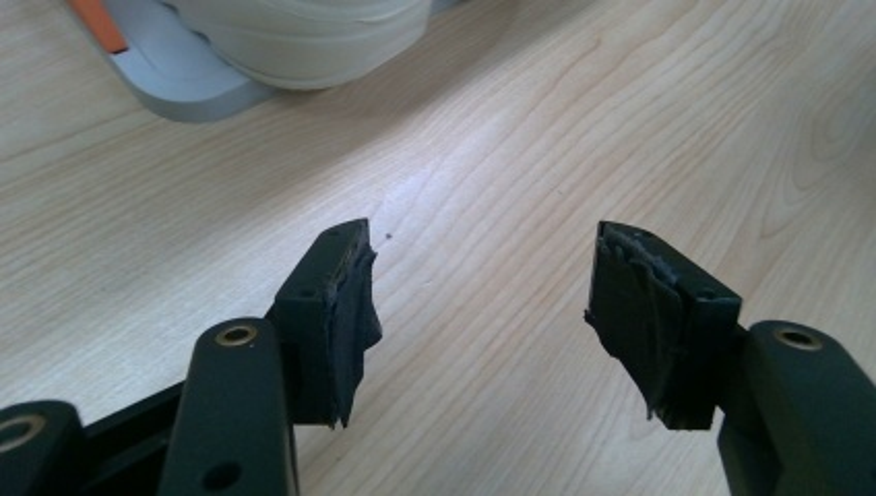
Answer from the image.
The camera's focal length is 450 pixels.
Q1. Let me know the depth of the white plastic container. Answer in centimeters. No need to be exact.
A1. 14 centimetres

